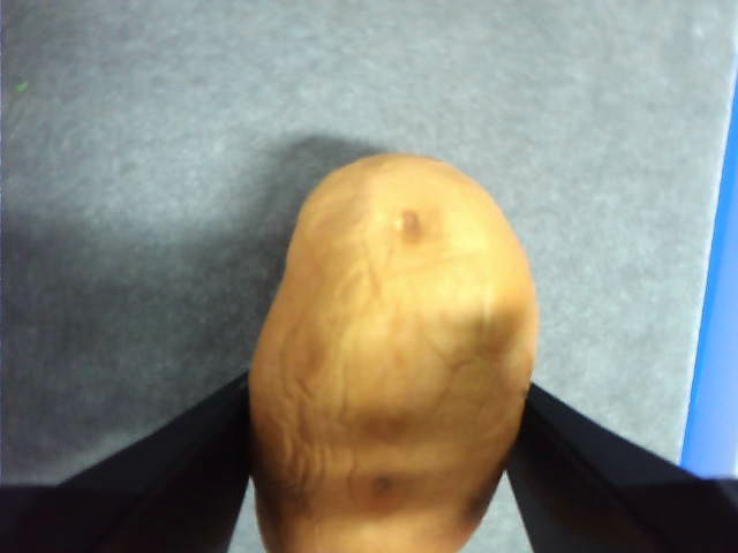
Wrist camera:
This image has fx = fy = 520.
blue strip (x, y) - <713, 312>
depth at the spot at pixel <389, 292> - 3 in
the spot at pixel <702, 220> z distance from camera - 6 in
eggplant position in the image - can't see any eggplant
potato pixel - <391, 346>
